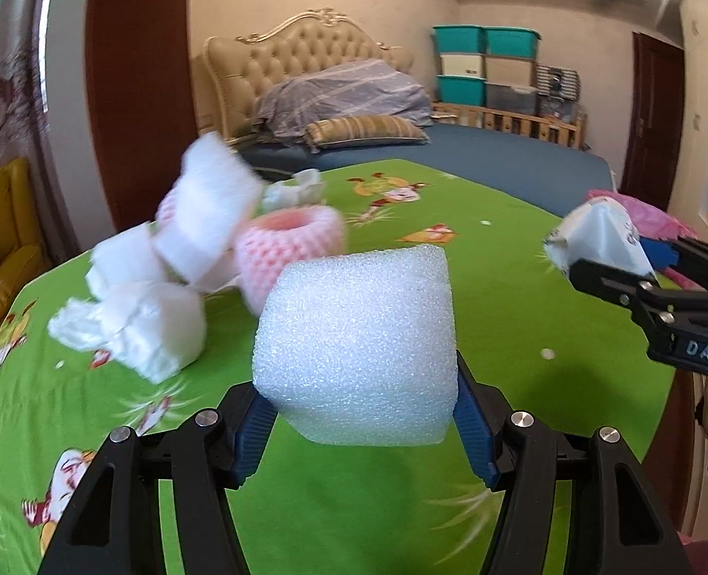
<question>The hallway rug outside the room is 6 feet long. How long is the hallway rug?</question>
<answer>The hallway rug is 6 feet long.</answer>
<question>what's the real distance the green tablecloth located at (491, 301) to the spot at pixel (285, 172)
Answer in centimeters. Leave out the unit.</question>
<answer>145.9</answer>
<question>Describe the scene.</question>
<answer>A black gripper holds a piece of white foam above a surface with a printed cloth, where more white packing scraps and pink foam netting lie in a pile. Another black gripper on the right holds a crumpled white item. Behind them are a bed with a tufted headboard and a stack of storage boxes.</answer>
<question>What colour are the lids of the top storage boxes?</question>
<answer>Teal green.</answer>
